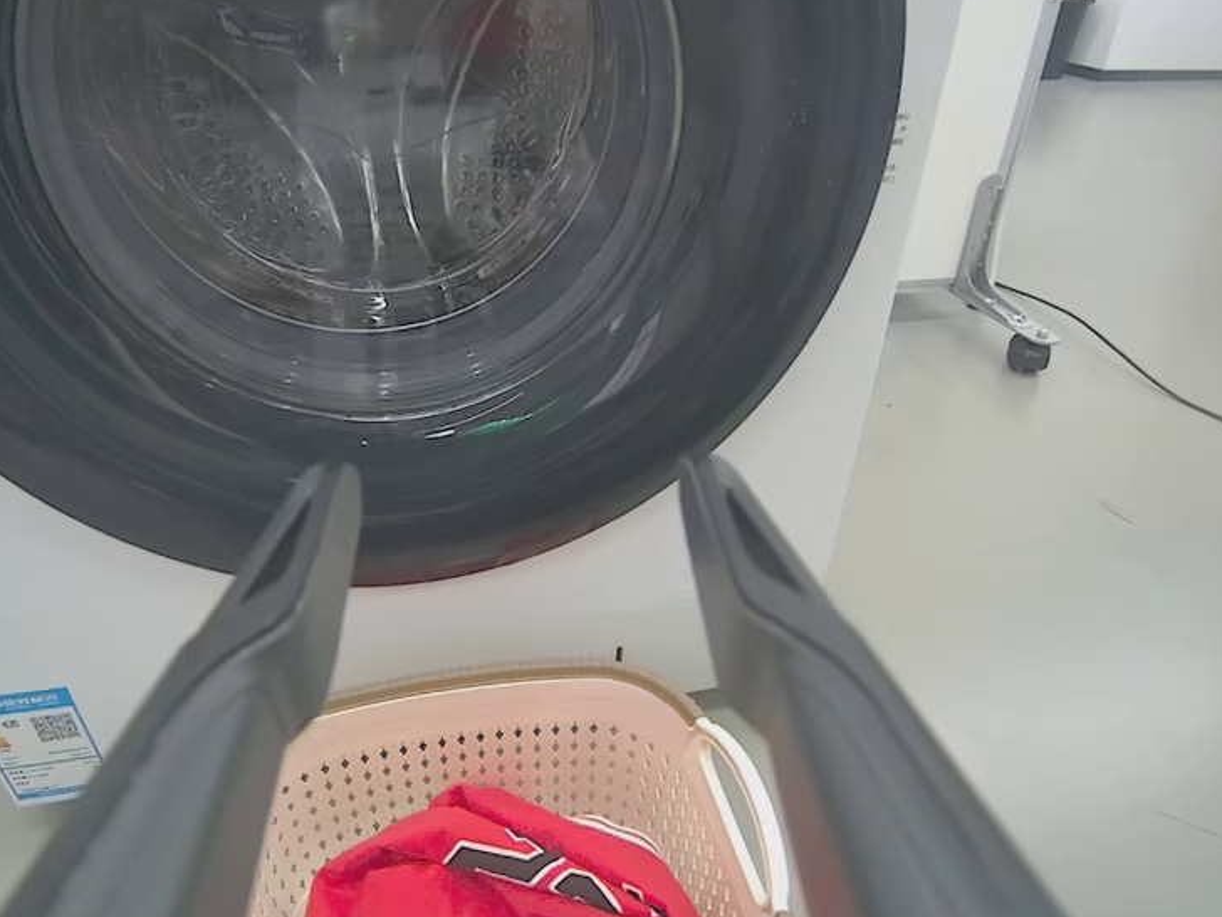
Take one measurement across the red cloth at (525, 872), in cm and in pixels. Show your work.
Real span ≈ 18.8 cm
Endpoints: (319, 872), (670, 872)
Span in pixels = 670 - 319 = 351 px
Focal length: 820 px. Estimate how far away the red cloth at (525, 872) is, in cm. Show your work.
Depth = focal length · real span / span in pixels = 820 · 18.8 / 351 = 43.9 cm
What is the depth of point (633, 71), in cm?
40.2
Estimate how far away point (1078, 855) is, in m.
0.526
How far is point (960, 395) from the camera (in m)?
1.032
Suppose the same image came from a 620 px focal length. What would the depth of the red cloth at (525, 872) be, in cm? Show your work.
Depth = focal length · real span / span in pixels = 620 · 18.8 / 351 = 33.2 cm
